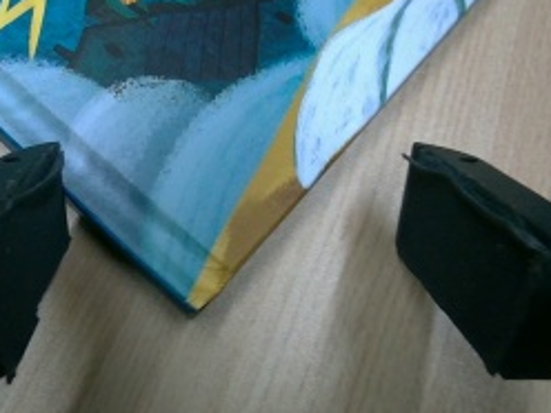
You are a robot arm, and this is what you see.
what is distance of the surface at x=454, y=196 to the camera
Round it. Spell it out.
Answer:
three inches
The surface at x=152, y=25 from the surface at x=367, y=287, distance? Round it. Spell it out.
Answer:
three inches
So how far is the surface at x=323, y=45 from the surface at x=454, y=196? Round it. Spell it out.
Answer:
two inches
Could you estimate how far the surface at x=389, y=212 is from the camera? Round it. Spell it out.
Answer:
four inches
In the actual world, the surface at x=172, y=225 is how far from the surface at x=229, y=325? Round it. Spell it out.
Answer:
one inch
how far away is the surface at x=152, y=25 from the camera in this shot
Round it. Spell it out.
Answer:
four inches
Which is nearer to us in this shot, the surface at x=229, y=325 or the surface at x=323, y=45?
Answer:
the surface at x=229, y=325
